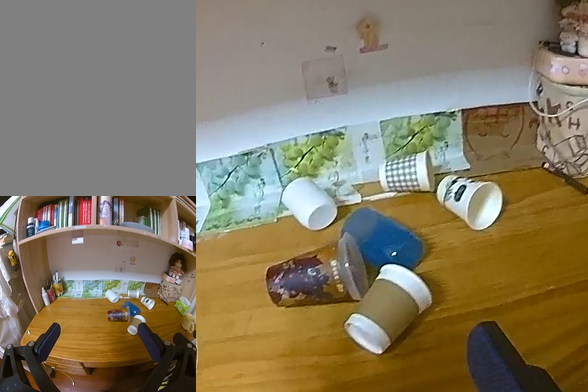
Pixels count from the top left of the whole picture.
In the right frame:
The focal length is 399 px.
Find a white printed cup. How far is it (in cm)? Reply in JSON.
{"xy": [471, 199], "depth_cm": 54.0}
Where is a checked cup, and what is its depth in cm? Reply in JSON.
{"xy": [405, 172], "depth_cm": 65.2}
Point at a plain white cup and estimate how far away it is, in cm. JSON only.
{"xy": [309, 203], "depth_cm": 63.3}
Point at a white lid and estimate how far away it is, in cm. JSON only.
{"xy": [372, 334], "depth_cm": 39.7}
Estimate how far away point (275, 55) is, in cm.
64.1
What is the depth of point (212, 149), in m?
0.737
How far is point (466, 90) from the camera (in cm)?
67.7
